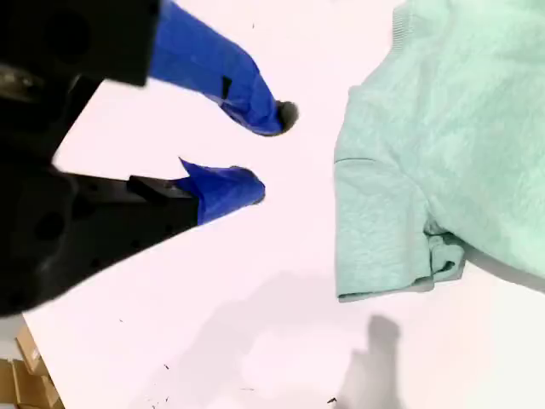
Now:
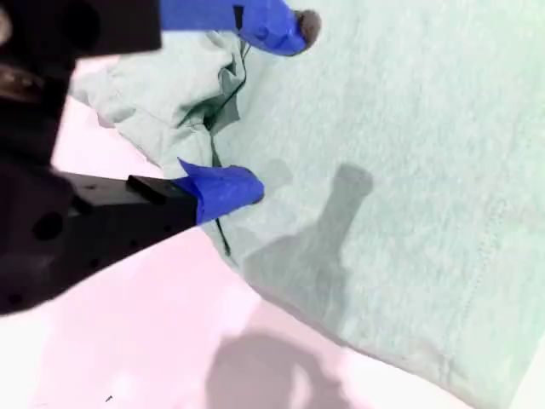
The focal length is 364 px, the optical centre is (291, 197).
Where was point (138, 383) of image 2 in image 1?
[378, 387]
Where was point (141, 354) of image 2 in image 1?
[379, 356]
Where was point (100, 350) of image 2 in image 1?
[320, 340]
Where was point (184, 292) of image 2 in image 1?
[434, 297]
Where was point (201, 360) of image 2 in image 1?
[475, 381]
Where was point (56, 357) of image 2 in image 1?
[263, 336]
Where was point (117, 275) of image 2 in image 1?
[332, 264]
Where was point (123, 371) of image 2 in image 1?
[355, 369]
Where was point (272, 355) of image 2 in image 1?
out of view
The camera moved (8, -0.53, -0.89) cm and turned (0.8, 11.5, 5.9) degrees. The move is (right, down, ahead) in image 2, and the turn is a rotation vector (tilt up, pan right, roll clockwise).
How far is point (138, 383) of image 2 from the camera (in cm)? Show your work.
Match in image 1: (378, 387)
Lens distortion: too large to triangulate
Depth by eye ≈ 16.4 cm
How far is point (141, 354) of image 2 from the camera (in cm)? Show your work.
Match in image 1: (379, 356)
Lens distortion: too large to triangulate
Depth by eye ≈ 16.9 cm
